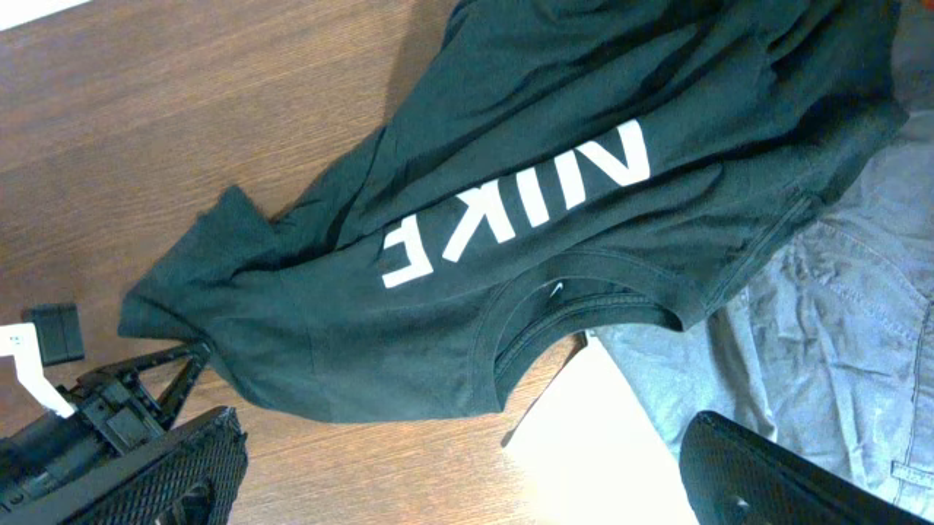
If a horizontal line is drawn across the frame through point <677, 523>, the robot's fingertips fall above it.
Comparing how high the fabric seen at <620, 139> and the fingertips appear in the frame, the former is higher.
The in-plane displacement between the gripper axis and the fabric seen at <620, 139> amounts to 124 mm to the right and 3 mm up.
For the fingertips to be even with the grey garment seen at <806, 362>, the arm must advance 231 mm.
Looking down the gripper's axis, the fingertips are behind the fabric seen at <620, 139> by 312 mm.
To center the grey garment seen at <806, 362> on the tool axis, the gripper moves 267 mm to the right and 153 mm down.
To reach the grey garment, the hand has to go right.
